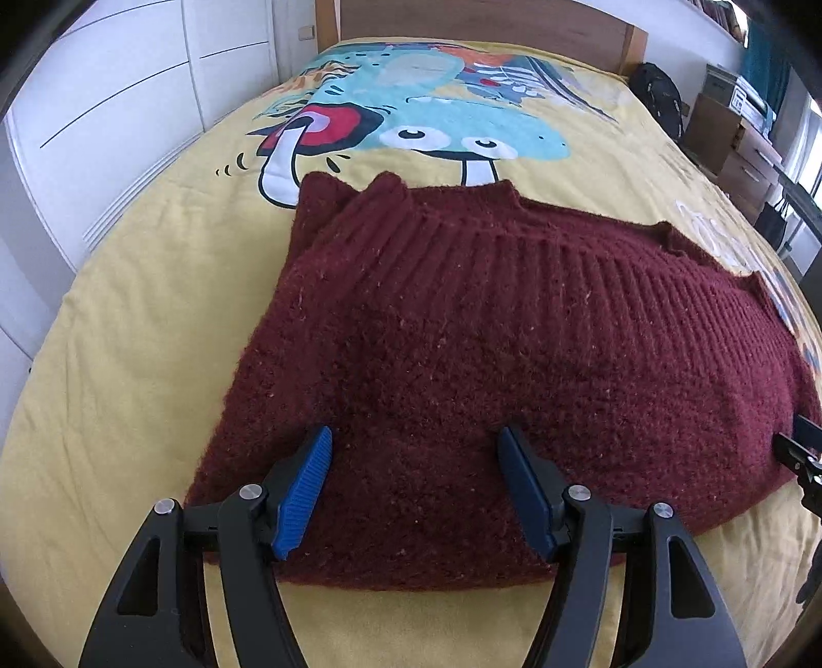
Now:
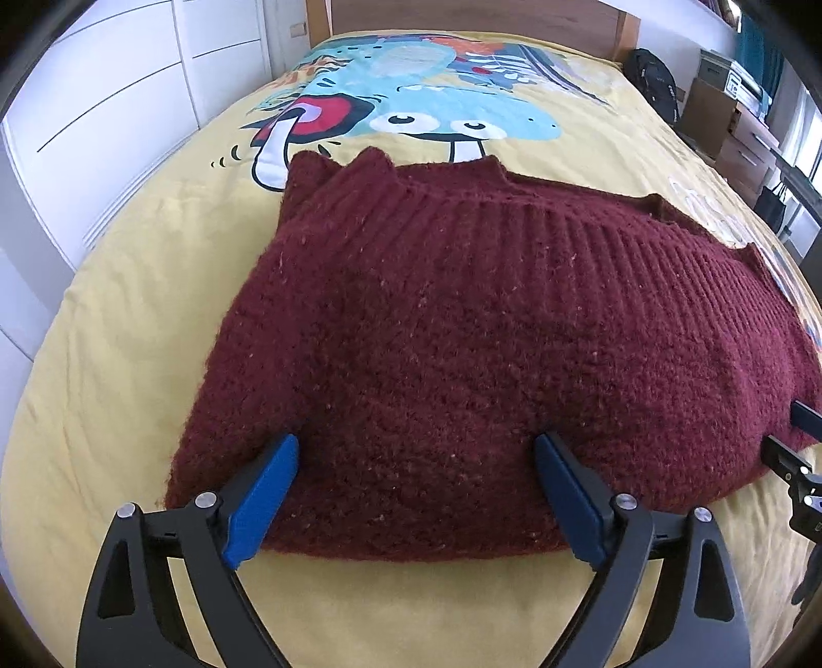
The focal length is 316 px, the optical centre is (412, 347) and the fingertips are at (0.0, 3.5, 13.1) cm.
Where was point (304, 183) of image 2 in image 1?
[319, 208]
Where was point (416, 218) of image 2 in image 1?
[434, 251]
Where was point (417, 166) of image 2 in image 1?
[431, 190]
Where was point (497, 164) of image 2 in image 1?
[511, 190]
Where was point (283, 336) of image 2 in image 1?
[303, 377]
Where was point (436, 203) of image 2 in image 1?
[453, 234]
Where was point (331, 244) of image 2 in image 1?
[349, 279]
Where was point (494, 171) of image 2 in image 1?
[508, 198]
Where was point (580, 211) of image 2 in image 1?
[594, 245]
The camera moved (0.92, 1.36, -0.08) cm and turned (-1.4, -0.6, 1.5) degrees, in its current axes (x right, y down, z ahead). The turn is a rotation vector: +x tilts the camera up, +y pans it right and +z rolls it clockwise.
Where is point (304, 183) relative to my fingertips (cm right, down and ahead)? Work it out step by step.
In image 1: (319, 208)
Lens distortion: too large to triangulate
Estimated depth ≈ 16.0 cm
Right of the camera ≈ -6.3 cm
Down from the camera ≈ -9.7 cm
From the fingertips = (right, down, depth) − fingertips = (-6.3, -9.7, 16.0) − (0.0, 3.5, 13.1) = (-6.3, -13.2, 2.9) cm
Between the fingers? no
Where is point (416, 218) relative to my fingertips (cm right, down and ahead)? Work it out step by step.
In image 1: (434, 251)
Lens distortion: too large to triangulate
Estimated depth ≈ 15.5 cm
Right of the camera ≈ 0.2 cm
Down from the camera ≈ -6.8 cm
From the fingertips = (right, down, depth) − fingertips = (0.2, -6.8, 15.5) − (0.0, 3.5, 13.1) = (0.2, -10.3, 2.4) cm
Between the fingers? no
